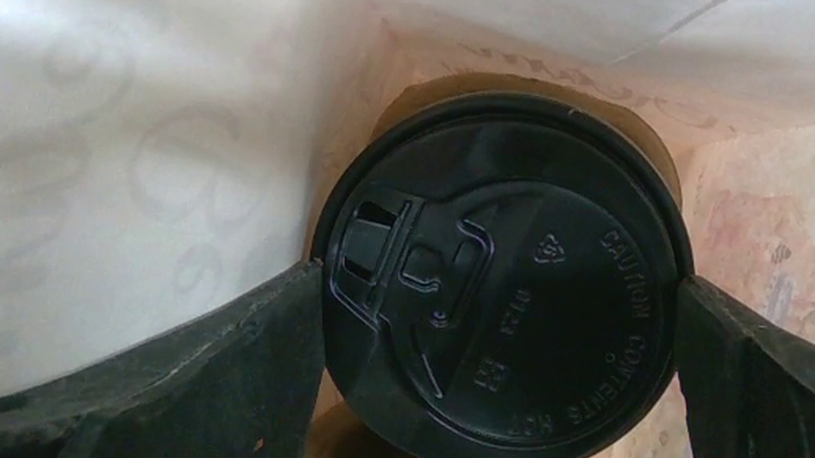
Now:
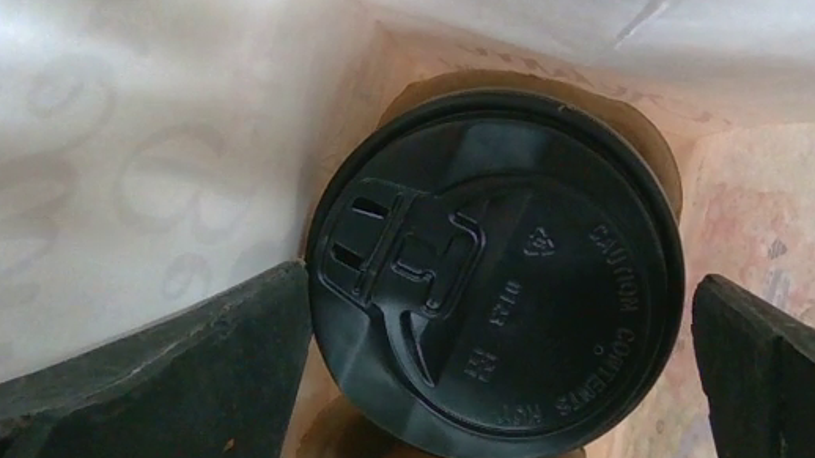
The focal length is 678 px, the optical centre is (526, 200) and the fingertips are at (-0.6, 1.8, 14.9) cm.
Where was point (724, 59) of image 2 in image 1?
[767, 52]
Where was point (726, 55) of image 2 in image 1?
[771, 48]
